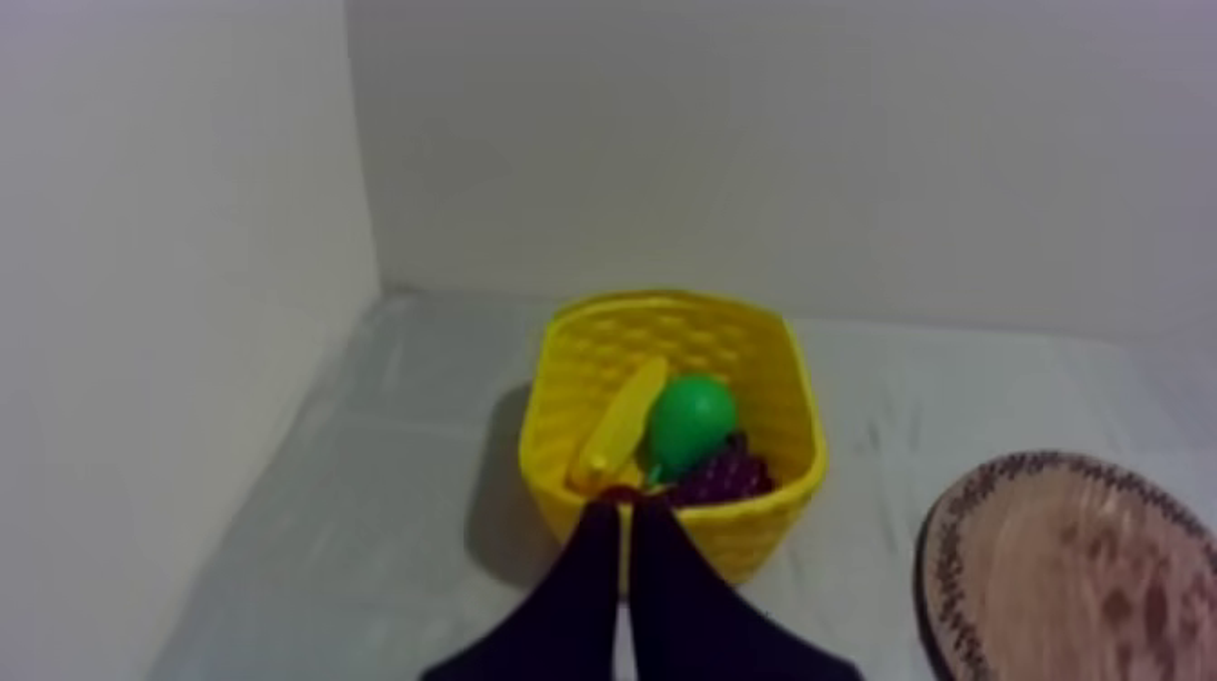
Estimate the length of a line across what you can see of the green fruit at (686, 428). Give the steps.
Actual size ≈ 6.5 cm
Edge pixels: (649, 428), (736, 428)
Size in pixels = 736 - 649 = 87 px
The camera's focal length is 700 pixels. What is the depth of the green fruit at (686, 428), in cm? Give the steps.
Depth = focal length × actual size / size in pixels = 700 × 6.5 / 87 = 52.3 cm
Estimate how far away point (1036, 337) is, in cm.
68.6
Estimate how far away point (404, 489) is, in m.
0.53
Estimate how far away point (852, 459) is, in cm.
55.7
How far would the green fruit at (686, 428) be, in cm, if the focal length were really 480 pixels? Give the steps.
Depth = focal length × actual size / size in pixels = 480 × 6.5 / 87 = 35.9 cm
